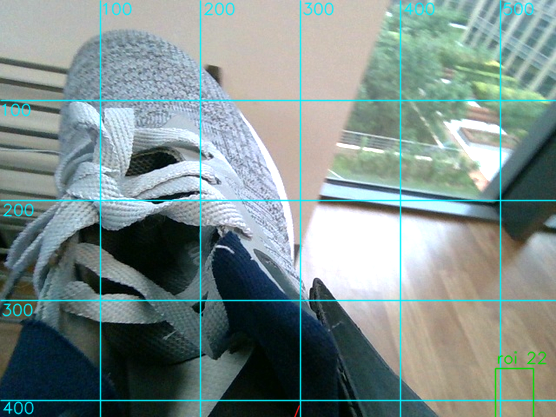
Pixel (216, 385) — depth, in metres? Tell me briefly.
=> 0.084 m.
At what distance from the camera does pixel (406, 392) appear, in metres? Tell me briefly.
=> The camera is 0.060 m from pixel (406, 392).
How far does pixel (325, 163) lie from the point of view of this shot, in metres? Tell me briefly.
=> That's 0.673 m.
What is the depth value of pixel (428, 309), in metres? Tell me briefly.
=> Looks like 0.882 m.
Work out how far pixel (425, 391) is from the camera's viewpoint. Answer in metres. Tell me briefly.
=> The camera is 0.719 m from pixel (425, 391).
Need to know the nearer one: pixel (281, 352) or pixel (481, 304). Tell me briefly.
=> I'd say pixel (281, 352).
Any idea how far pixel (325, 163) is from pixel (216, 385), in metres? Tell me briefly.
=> 0.615 m or so.
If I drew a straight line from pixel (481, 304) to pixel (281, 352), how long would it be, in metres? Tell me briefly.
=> 1.039 m
